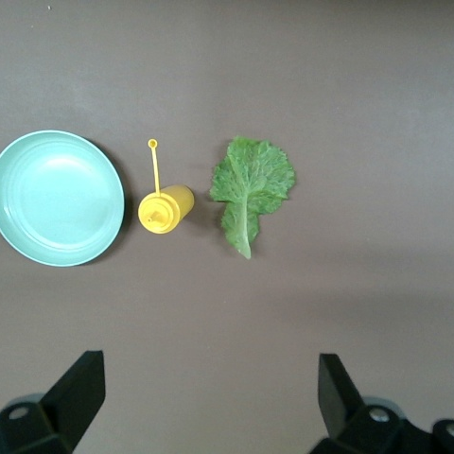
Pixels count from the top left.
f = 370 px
Input: The yellow bottle stays put; if you carried the lettuce leaf there, would you move it right or left across the image?
Output: left
Input: Would the fingertips go beyond being level with the yellow bottle if the gripper moved 50 centimetres the way it points? Yes or no?
Output: yes
Input: which way vertically in the image should the gripper go to move toward the yellow bottle, down or up?
Output: up
Input: Should the gripper go up or down in the frame to retreat from the lettuce leaf?
Output: down
